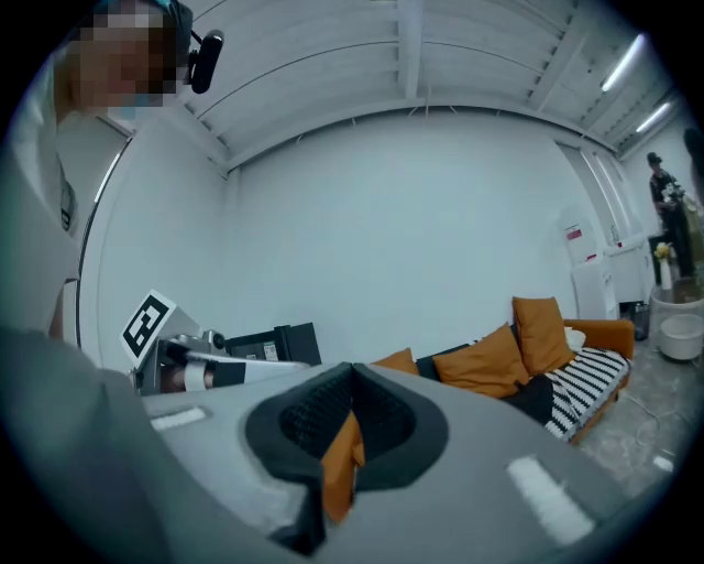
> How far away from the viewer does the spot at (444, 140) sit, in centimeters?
About 112.5cm.
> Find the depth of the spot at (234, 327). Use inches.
About 46.4in.
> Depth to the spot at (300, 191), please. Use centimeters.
About 125.9cm.
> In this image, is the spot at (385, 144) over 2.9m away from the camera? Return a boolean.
False
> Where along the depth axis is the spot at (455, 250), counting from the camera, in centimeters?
About 100.2cm.
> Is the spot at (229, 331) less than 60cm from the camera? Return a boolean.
False
